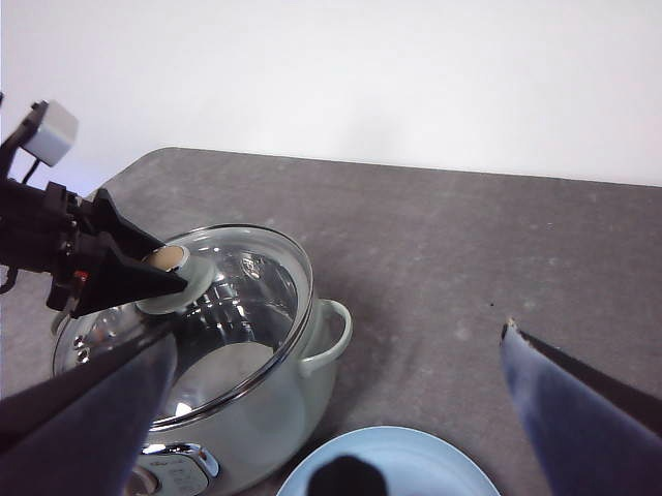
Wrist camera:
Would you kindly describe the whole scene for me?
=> A black robot gripper is holding the knob of a clear lid on a pale electric pot, which sits on a dark grey-brown surface. A light blue plate is partly visible at the bottom of the view, and there is a plain white wall behind. Blurry dark gripper parts show at the lower edges of the picture.
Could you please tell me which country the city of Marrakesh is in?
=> Morocco
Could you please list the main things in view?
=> Pot, clear lid, light blue plate, robot gripper, dark tabletop, white wall
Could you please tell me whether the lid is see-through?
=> Yes, it is see-through.
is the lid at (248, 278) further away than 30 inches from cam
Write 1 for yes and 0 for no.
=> 0
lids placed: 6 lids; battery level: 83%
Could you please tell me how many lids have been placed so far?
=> So far, 6 lids have been placed.
